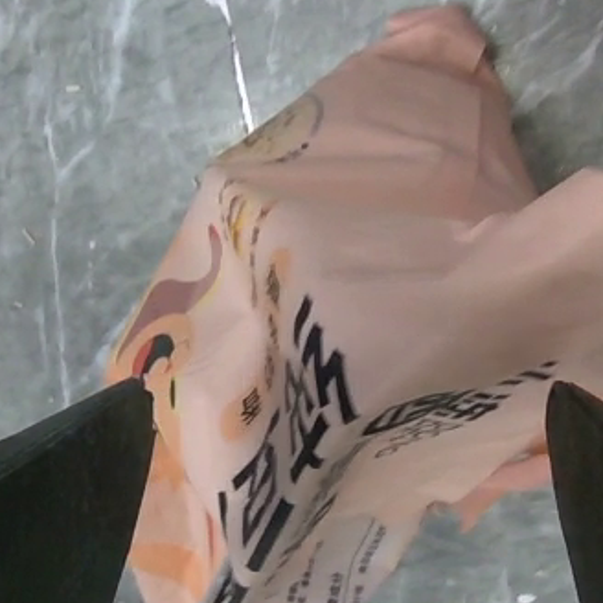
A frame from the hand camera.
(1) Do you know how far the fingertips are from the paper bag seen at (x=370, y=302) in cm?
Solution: 3.4 centimetres
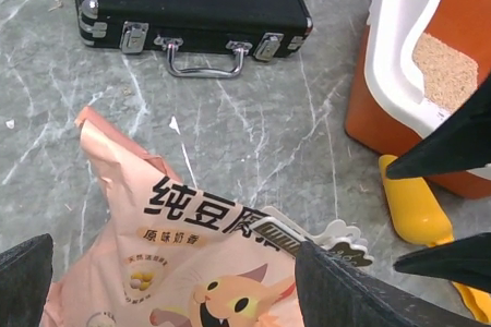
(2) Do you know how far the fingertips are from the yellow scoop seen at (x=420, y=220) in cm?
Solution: 43.6 centimetres
